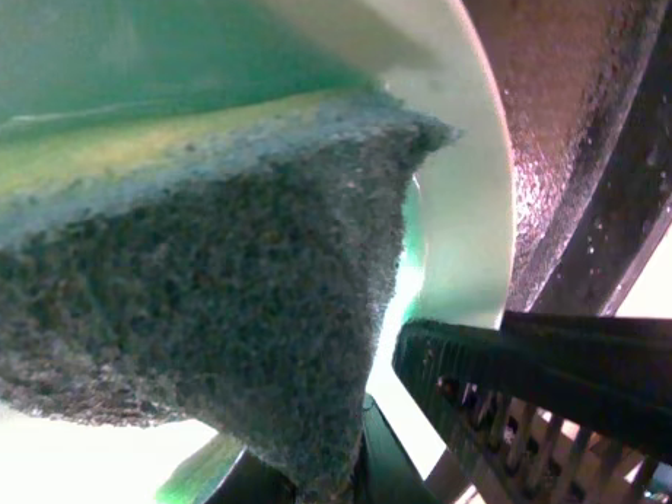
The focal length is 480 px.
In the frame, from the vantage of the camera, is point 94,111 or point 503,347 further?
point 503,347

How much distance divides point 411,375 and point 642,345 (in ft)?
0.165

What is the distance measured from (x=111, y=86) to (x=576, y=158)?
0.119 metres

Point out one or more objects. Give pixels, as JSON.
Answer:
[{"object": "sponge", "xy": [175, 278]}]

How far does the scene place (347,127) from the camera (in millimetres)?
66

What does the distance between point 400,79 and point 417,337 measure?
0.183ft

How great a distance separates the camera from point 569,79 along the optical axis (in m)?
0.113

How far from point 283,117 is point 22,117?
3.5 centimetres

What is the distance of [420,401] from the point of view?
108 mm

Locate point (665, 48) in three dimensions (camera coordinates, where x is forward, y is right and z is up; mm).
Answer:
(126, 87, 54)

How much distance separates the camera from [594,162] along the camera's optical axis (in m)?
0.137

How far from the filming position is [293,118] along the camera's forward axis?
6.6 centimetres

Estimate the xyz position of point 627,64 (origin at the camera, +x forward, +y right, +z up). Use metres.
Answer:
(0.123, 0.075, 0.048)

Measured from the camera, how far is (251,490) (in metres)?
0.058

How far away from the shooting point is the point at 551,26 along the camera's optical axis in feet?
0.329

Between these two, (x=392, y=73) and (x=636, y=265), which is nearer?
(x=392, y=73)

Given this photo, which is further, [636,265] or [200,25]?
[636,265]

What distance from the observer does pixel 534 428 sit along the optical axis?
0.097 metres
